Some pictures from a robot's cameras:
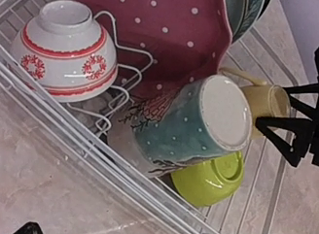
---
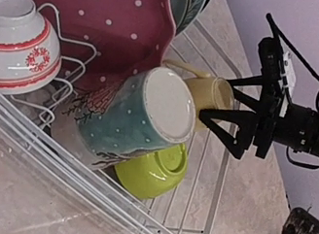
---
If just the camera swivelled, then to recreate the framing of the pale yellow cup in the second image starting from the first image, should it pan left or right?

right

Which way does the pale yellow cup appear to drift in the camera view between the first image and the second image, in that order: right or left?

left

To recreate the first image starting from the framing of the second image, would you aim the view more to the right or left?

left

